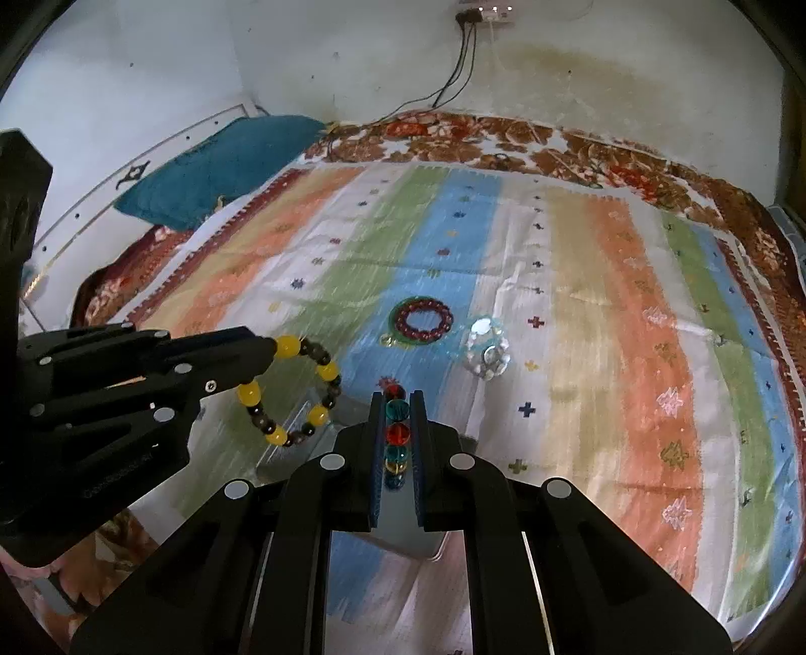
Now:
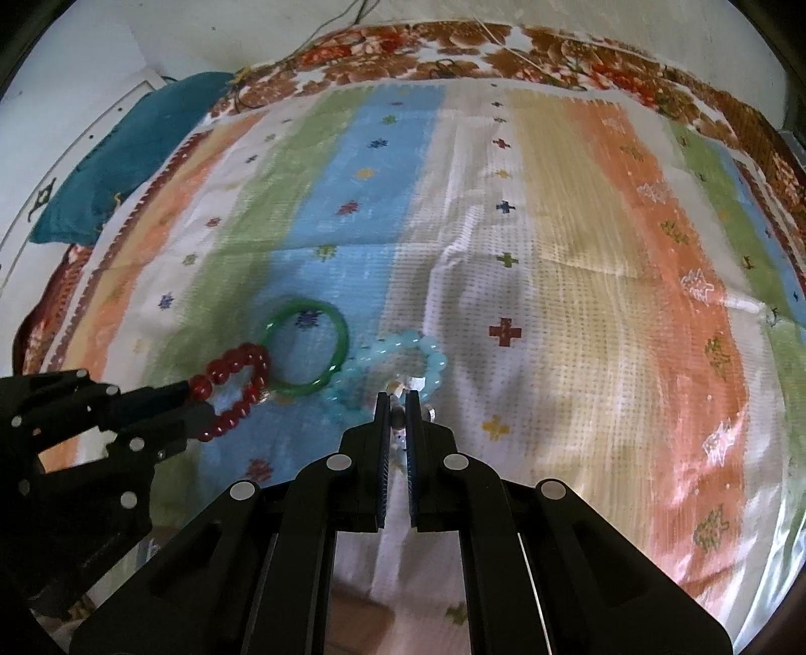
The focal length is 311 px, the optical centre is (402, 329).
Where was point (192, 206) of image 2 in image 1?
[311, 226]
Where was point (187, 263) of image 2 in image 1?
[315, 262]
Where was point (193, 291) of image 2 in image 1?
[326, 281]
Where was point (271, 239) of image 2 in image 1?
[391, 260]
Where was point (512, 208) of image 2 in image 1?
[541, 265]
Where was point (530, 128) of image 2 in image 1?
[557, 217]
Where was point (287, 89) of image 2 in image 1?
[376, 153]
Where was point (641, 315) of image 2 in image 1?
[612, 325]
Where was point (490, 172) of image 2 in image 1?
[530, 244]
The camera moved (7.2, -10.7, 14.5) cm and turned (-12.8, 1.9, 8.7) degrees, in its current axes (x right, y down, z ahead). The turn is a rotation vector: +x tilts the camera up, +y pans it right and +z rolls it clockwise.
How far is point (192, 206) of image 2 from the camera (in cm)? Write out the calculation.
In image 1: (311, 226)
Lens distortion: too large to triangulate
Estimated depth ≈ 33.9 cm
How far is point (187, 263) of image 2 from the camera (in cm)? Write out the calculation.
In image 1: (315, 262)
Lens distortion: too large to triangulate
Estimated depth ≈ 28.4 cm
